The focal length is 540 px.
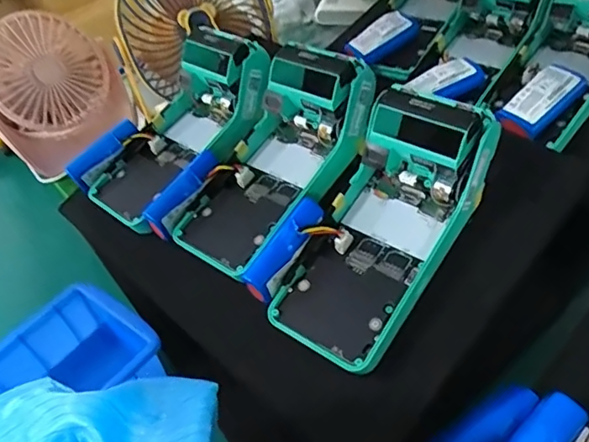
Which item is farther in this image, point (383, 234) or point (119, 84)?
point (119, 84)

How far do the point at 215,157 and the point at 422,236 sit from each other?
0.575ft

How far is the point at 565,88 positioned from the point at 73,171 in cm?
40.0

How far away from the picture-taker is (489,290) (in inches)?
12.57

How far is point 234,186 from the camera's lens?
410 millimetres

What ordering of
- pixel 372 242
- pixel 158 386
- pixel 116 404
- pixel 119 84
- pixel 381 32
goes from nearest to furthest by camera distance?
pixel 116 404 → pixel 158 386 → pixel 372 242 → pixel 381 32 → pixel 119 84

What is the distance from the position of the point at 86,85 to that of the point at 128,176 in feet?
0.591

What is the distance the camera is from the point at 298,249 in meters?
0.341

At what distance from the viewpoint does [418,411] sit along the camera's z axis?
29.8 cm

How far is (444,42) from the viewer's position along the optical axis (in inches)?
20.24

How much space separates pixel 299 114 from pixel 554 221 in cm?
19.4

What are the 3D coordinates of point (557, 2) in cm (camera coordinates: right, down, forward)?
(22.7, -18.8, 45.5)

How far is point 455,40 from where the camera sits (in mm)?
522

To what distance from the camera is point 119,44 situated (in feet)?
1.750

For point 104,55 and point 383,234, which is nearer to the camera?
point 383,234

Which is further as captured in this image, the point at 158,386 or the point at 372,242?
the point at 372,242

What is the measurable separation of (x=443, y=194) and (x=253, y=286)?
0.131 metres

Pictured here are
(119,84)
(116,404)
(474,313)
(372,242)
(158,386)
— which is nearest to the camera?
(116,404)

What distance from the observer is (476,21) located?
20.42 inches

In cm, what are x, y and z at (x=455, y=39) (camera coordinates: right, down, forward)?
(15.9, -17.9, 52.4)

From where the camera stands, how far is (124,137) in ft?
1.509

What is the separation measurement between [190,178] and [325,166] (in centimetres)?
9.9

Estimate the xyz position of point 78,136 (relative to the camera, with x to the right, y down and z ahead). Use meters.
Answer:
(-0.224, -0.088, 0.565)
